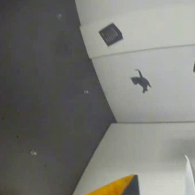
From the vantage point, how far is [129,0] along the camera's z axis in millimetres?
272

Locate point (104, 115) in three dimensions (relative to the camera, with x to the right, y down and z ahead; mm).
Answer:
(15, 44, 399)

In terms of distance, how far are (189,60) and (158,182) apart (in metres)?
0.228

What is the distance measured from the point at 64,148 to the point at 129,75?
0.190 meters

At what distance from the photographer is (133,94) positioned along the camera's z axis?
1.210 feet

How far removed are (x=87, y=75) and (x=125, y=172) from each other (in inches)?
8.32

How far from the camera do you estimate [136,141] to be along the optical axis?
0.331 m

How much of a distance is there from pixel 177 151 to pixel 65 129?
0.613ft

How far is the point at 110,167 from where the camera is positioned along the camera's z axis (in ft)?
0.998

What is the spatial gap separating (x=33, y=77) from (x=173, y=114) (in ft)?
0.888

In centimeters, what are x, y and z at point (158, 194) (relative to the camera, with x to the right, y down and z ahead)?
(7.1, 15.4, 21.7)

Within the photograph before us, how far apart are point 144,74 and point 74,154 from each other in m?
0.205

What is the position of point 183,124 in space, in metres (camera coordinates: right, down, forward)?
(0.156, 0.059, 0.313)

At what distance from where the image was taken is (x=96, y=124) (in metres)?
0.373

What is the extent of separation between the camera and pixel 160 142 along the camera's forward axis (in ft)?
0.987

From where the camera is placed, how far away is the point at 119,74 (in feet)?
1.175

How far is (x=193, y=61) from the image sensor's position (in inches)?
10.65

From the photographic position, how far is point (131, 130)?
1.195 feet

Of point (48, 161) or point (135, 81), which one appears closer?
point (48, 161)

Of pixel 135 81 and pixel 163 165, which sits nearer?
pixel 163 165
